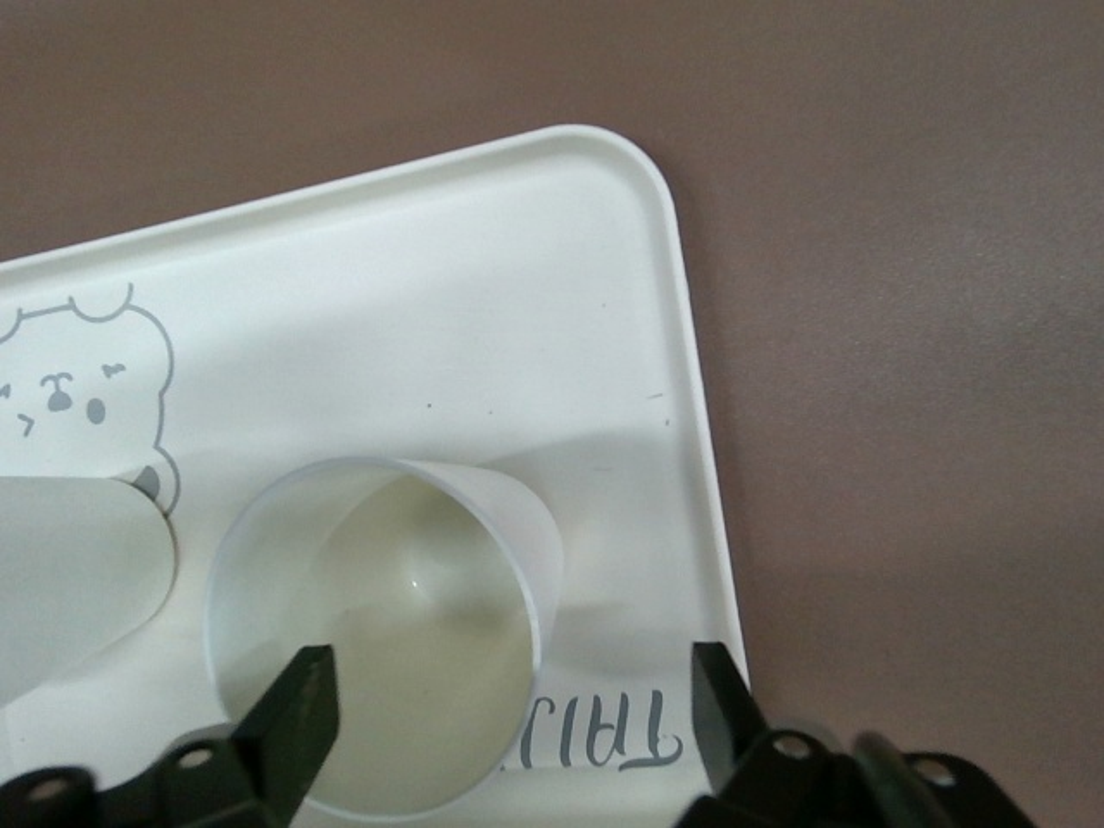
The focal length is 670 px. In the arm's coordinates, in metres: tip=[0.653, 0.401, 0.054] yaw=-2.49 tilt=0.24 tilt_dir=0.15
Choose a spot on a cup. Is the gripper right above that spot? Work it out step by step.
Cup: at (423, 568)
Going straight down, the gripper lands at: (545, 615)
Gap right in the picture ≈ -0.045 m
Gap up in the picture ≈ 0.009 m
Picture right, in the arm's axes = (cos(yaw), sin(yaw)) = (cos(-2.49), sin(-2.49)) = (-0.795, -0.606)
Picture up, in the arm's axes = (-sin(yaw), cos(yaw)) = (0.606, -0.795)
Move = gap right × picture right + gap up × picture up = -0.045 × (-0.795, -0.606) + 0.009 × (0.606, -0.795) = (0.041, 0.020) m
Goal = tip + move = (0.653, 0.401) + (0.041, 0.020) = (0.694, 0.421) m
Distance to move = √(0.041² + 0.020²) = 0.046 m
Lined up (within 0.02 m)? 0.046 ≥ 0.02, so no
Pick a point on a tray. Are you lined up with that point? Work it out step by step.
Tray: at (476, 306)
Going straight down, the gripper lands at: (545, 615)
Gap right in the picture ≈ -0.026 m
Gap up in the picture ≈ 0.096 m
Picture right, in the arm's axes = (cos(yaw), sin(yaw)) = (cos(-2.49), sin(-2.49)) = (-0.795, -0.606)
Picture up, in the arm's axes = (-sin(yaw), cos(yaw)) = (0.606, -0.795)
Move = gap right × picture right + gap up × picture up = -0.026 × (-0.795, -0.606) + 0.096 × (0.606, -0.795) = (0.079, -0.061) m
Goal = tip + move = (0.653, 0.401) + (0.079, -0.061) = (0.732, 0.340) m
Distance to move = √(0.079² + (-0.061)²) = 0.100 m
Lined up (within 0.02 m)? 0.100 ≥ 0.02, so no
